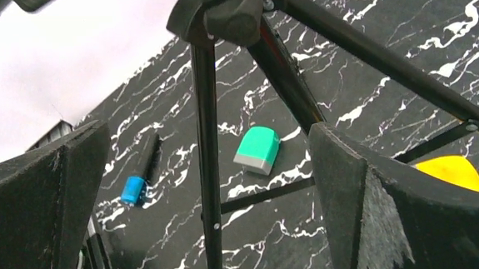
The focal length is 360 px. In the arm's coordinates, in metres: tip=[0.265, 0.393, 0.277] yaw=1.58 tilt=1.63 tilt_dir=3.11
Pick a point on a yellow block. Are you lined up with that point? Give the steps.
Yellow block: pixel (452, 169)
Spot straight below the gripper: below the image
Gap right in the image ≈ 0.106 m
Gap up in the image ≈ 0.068 m
Image right, in the arm's axes = (cos(yaw), sin(yaw)) = (cos(1.58), sin(1.58)) = (-0.009, 1.000)
Image up, in the arm's axes = (-sin(yaw), cos(yaw)) = (-1.000, -0.009)
Move = gap right * image right + gap up * image up = 0.106 * (-0.009, 1.000) + 0.068 * (-1.000, -0.009) = (-0.069, 0.105) m
New position = tip + move = (0.265, 0.393) + (-0.069, 0.105) = (0.196, 0.498) m
Length of the move = sqrt((-0.069)^2 + 0.105^2) = 0.126 m
Lined up (within 0.02 m)? 0.126 >= 0.02, so no
